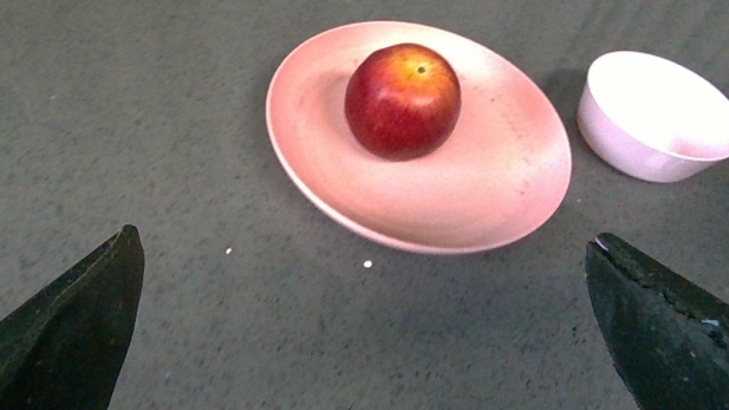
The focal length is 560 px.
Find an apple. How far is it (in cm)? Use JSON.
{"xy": [403, 92], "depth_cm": 35.5}
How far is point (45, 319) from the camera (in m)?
0.07
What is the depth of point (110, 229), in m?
0.34
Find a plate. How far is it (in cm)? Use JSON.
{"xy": [491, 187], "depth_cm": 38.7}
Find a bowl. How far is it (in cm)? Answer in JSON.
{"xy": [653, 118], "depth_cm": 46.0}
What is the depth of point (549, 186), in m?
0.37
